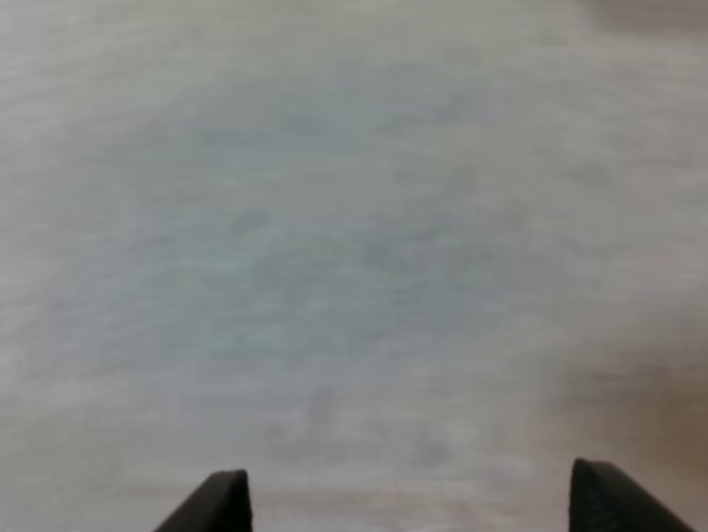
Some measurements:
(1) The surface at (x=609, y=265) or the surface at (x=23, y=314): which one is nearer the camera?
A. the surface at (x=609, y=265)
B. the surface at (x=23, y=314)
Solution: A
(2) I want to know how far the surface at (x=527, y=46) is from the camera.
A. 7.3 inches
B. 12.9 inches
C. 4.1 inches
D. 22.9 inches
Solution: B
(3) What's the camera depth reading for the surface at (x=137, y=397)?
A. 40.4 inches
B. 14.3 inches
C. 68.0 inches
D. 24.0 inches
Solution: B
